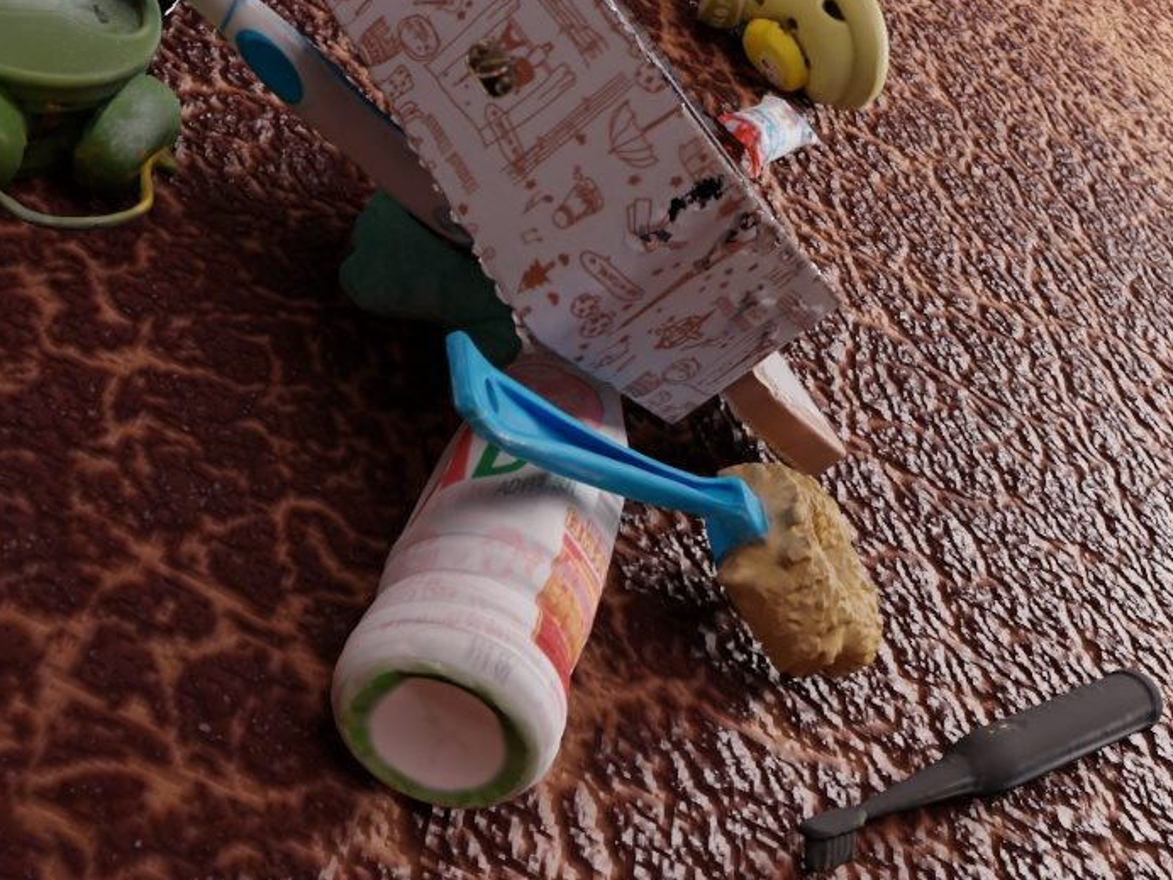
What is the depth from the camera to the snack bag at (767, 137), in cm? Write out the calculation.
Edges: (730, 158), (801, 114)
Physical size across the view ~ 4.5 cm
Size in the image = sqrt((801 - 730)**2 + (158 - 114)**2) = 84 px
Focal length ~ 1560 px
Depth = focal length * physical size / size in the image = 1560 * 4.5 / 84 = 83.6 cm
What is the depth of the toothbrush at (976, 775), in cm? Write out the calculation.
Edges: (802, 844), (1157, 686)
Physical size across the view ~ 14.3 cm
Size in the image = sqrt((1157 - 802)**2 + (844 - 686)**2) = 389 px
Depth = focal length * physical size / size in the image = 1560 * 14.3 / 389 = 57.3 cm
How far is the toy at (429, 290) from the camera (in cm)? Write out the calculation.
Edges: (351, 235), (517, 355)
Physical size across the view ~ 7.9 cm
Size in the image = sqrt((517 - 351)**2 + (355 - 235)**2) = 205 px
Depth = focal length * physical size / size in the image = 1560 * 7.9 / 205 = 60.1 cm
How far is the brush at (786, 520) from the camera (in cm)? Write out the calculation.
Edges: (452, 333), (872, 660)
Physical size across the view ~ 17.4 cm
Size in the image = sqrt((872 - 452)**2 + (660 - 333)**2) = 532 px
Depth = focal length * physical size / size in the image = 1560 * 17.4 / 532 = 51.0 cm
